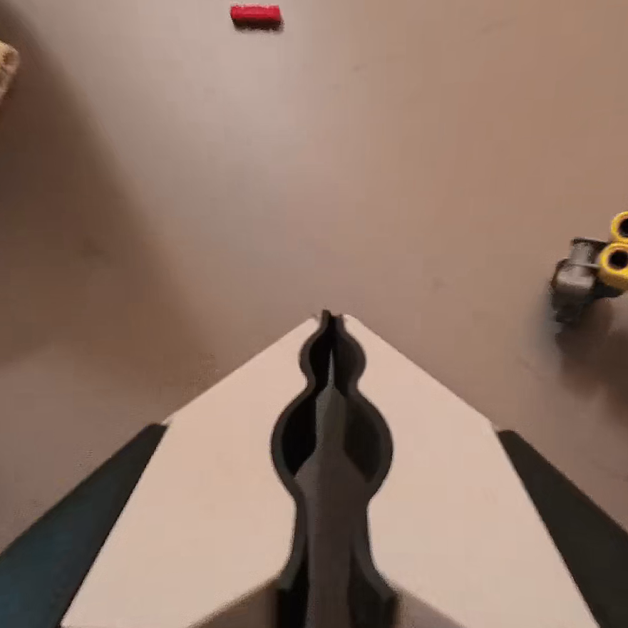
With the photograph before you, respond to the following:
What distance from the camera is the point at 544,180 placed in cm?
17.1

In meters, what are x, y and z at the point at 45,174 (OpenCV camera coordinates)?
(-0.084, -0.042, 0.190)

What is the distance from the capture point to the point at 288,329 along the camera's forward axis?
170mm

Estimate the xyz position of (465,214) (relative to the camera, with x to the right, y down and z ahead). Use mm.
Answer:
(45, -28, 172)

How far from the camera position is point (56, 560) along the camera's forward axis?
71 millimetres

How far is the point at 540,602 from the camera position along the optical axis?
0.064m

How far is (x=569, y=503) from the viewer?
77 mm

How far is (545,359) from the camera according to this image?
6.28 inches

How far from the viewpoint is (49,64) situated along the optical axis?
0.651 ft

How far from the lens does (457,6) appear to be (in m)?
0.187

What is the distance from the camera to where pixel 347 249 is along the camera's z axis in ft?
0.569

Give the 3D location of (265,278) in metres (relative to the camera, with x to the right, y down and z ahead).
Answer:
(-0.014, -0.009, 0.174)
